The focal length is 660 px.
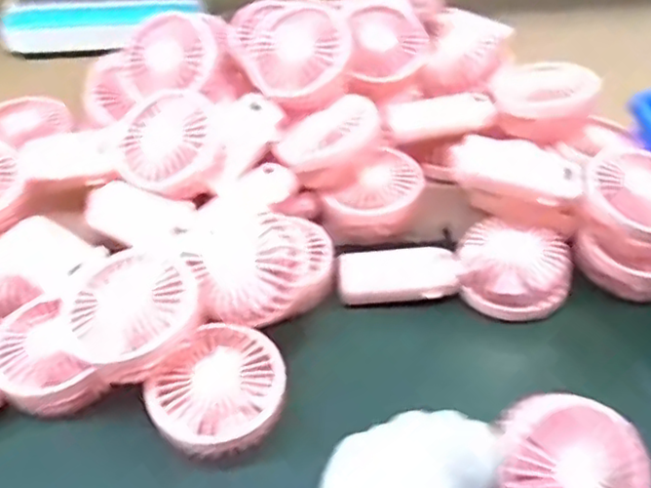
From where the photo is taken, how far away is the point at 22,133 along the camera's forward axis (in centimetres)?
61.9

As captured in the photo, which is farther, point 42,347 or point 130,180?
point 130,180

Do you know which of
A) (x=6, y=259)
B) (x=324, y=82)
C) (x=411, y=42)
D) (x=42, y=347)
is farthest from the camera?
(x=411, y=42)

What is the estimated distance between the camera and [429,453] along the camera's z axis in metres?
0.362

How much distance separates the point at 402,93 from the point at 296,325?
265 mm

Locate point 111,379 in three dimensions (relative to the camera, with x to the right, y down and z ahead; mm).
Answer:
(-143, 90, 439)

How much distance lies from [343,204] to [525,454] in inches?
10.37

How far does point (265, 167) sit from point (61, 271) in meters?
0.181

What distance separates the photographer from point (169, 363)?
1.429 ft

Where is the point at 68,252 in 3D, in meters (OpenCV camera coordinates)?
(-0.190, 0.006, 0.486)

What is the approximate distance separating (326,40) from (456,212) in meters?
0.191

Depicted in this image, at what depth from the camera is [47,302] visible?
17.82 inches

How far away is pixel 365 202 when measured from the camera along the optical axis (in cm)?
56.5

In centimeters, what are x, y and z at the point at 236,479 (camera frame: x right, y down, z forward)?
(-6.1, 16.1, 45.0)

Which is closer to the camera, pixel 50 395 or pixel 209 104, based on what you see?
pixel 50 395

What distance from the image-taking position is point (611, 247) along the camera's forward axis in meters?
0.526

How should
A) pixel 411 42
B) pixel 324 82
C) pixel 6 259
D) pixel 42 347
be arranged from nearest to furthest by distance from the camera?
pixel 42 347 < pixel 6 259 < pixel 324 82 < pixel 411 42

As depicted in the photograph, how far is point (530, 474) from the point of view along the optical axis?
374 millimetres

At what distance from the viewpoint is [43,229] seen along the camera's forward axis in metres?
0.510

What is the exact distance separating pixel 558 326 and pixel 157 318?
30.6cm

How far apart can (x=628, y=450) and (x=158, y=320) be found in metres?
0.295

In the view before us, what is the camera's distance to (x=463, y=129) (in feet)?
1.957

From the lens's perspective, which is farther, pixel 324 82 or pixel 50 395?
pixel 324 82
